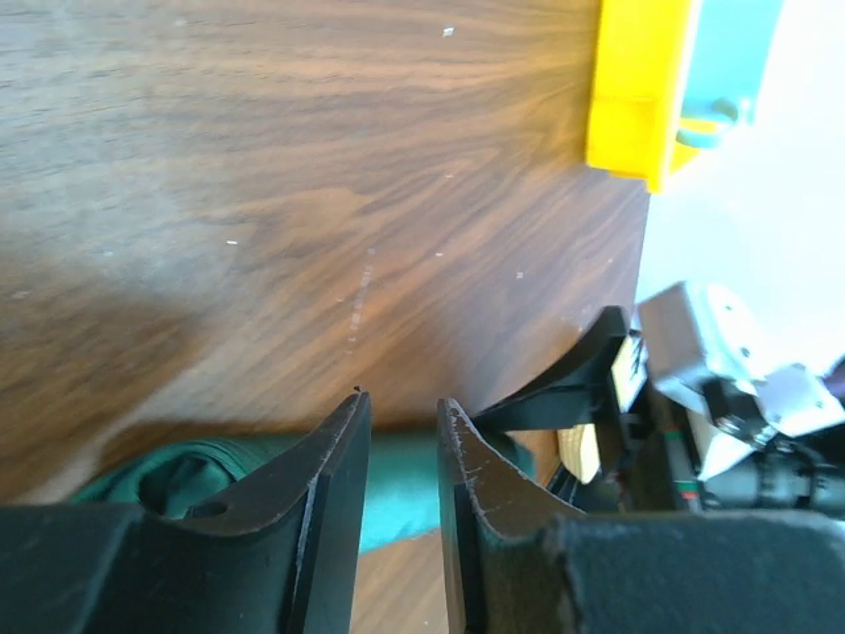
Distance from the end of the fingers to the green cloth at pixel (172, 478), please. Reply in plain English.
The Euclidean distance from the gripper fingertips to the green cloth at pixel (172, 478) is 70 mm.
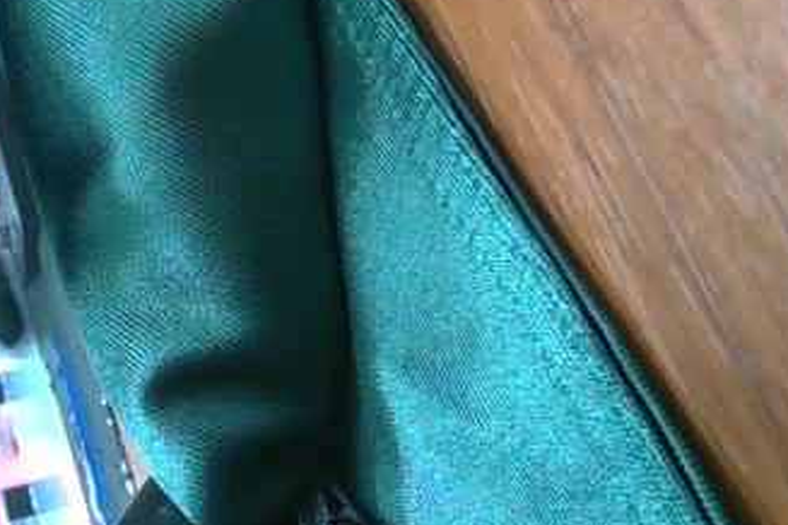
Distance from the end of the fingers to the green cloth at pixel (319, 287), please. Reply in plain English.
The Euclidean distance from the gripper fingertips to the green cloth at pixel (319, 287) is 42 mm.
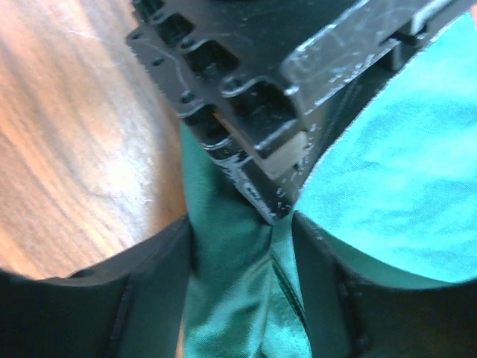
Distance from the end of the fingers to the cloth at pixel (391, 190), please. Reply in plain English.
The Euclidean distance from the gripper fingertips to the cloth at pixel (391, 190) is 84 mm.
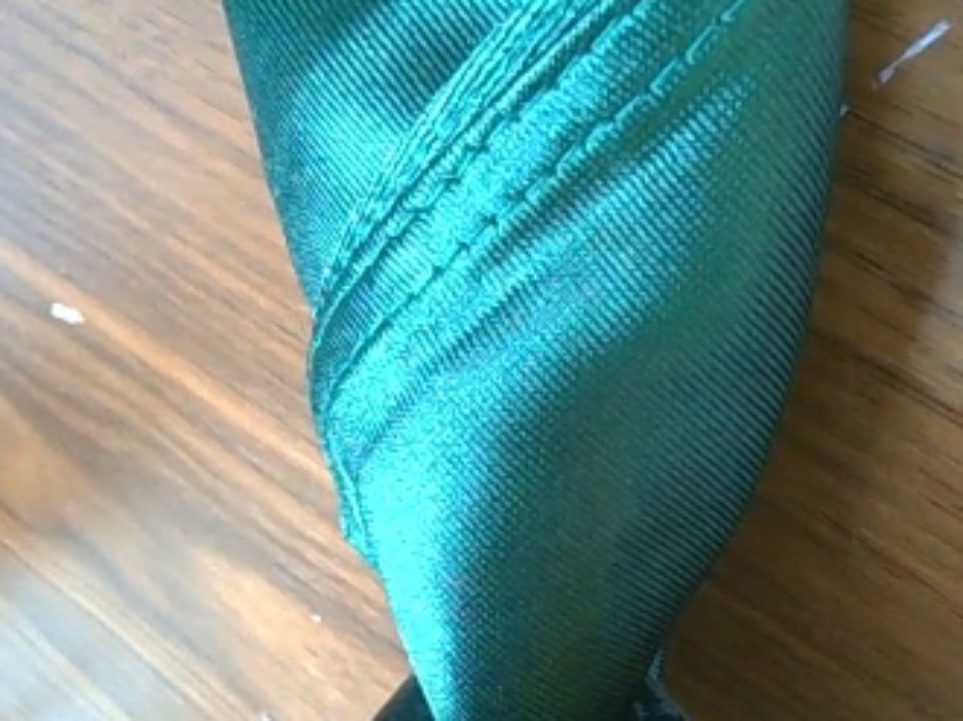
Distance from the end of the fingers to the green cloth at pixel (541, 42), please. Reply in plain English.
The Euclidean distance from the gripper fingertips to the green cloth at pixel (541, 42) is 87 mm.
